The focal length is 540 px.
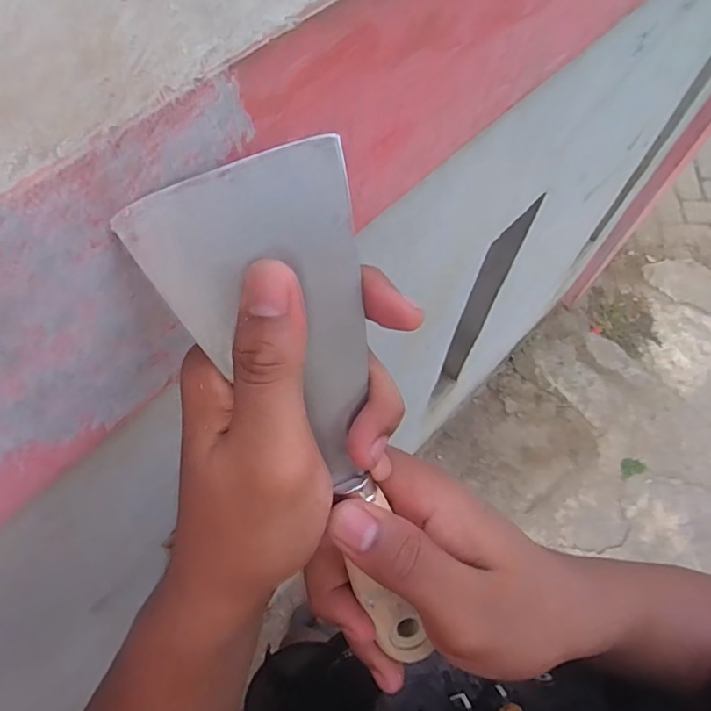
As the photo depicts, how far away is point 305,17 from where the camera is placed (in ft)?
0.518

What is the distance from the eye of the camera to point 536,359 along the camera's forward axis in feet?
6.042

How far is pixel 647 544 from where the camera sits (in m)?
1.694

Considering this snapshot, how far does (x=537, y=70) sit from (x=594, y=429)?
1684mm

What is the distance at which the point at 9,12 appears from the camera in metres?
0.156

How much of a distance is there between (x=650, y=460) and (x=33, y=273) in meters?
2.087

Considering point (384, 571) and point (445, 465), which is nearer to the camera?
point (384, 571)

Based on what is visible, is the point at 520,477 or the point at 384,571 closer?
the point at 384,571

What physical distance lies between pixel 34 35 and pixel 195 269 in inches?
3.02

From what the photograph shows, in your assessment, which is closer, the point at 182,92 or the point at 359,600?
the point at 182,92

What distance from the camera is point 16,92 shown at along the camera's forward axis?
14.4 cm

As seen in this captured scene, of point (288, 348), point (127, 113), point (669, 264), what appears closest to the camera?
point (127, 113)

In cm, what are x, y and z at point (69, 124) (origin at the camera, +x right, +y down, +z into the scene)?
(-7.3, -5.9, 13.9)

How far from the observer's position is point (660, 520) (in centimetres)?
167.5

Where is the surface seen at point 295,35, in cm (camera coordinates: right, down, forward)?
(-1.8, -9.4, 16.0)

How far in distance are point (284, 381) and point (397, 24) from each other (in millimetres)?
131

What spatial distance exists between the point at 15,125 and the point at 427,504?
17.4cm

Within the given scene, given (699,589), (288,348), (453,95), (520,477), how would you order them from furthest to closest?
(520,477)
(699,589)
(453,95)
(288,348)

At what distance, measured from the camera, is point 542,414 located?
5.911ft

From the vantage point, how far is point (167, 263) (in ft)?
0.545

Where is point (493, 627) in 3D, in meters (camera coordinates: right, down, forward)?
(0.049, 0.096, 0.191)

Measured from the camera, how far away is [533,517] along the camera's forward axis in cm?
166.1

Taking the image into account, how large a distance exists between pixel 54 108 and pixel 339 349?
0.107 metres
